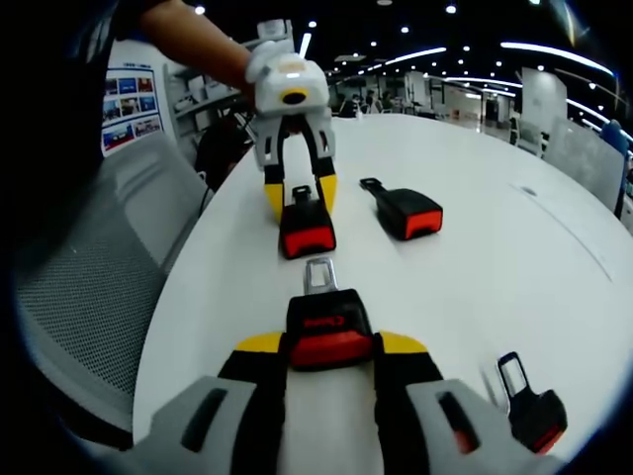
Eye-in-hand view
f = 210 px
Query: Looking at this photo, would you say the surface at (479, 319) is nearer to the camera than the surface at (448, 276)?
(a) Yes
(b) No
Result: a
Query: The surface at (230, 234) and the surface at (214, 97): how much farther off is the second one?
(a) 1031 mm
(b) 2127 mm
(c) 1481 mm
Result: c
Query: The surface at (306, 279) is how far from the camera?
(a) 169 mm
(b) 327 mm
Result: a
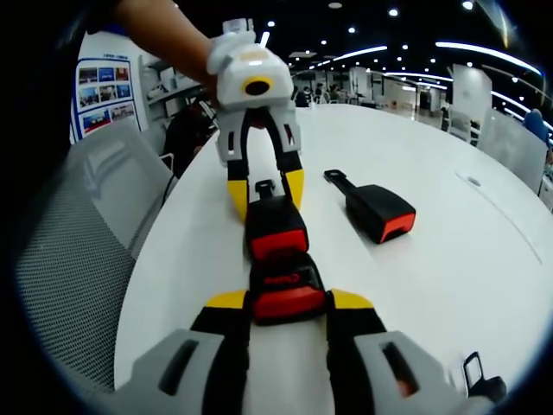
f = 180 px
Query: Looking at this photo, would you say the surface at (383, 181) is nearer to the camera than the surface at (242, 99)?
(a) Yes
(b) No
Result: b
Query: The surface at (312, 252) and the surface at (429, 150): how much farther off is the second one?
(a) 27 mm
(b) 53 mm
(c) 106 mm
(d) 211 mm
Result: d
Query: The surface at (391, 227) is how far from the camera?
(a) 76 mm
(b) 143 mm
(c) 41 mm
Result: b
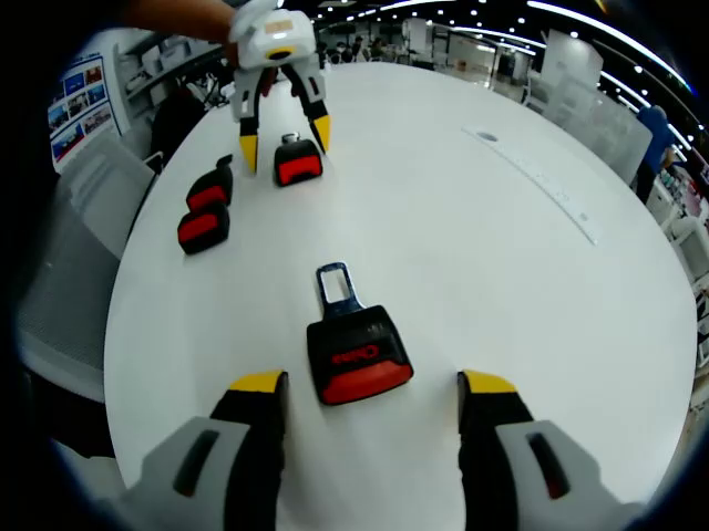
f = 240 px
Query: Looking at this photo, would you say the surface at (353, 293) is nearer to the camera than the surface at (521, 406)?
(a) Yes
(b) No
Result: b
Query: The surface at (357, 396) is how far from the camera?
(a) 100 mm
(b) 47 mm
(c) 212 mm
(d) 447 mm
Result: a
